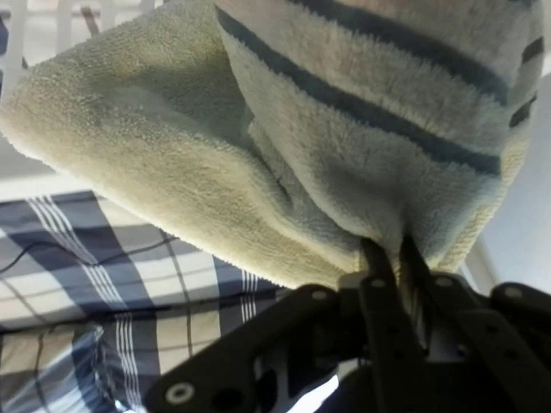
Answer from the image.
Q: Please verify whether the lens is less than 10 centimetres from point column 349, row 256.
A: no
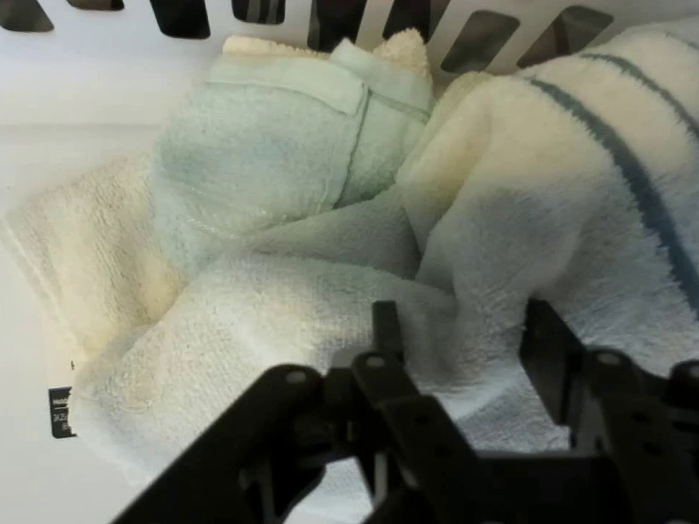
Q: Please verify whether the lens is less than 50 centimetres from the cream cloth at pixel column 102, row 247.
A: yes
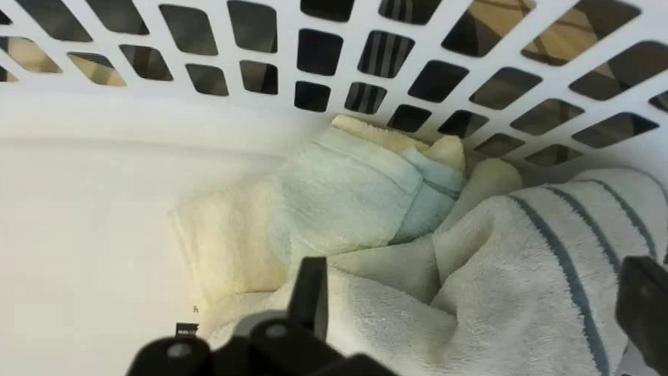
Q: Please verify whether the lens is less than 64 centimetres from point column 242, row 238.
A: yes
